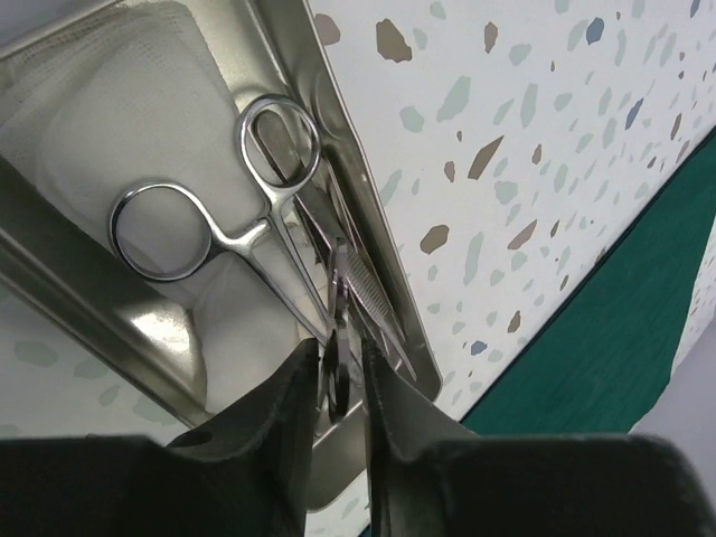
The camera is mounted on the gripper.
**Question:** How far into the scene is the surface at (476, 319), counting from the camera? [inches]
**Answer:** 10.5 inches

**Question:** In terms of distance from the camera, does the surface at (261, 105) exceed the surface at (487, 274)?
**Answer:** no

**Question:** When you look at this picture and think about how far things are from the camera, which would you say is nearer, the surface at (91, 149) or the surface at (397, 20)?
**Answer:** the surface at (91, 149)

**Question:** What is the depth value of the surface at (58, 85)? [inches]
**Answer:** 3.8 inches

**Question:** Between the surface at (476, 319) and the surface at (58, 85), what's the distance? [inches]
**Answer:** 9.1 inches

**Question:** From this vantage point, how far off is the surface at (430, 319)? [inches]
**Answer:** 9.3 inches

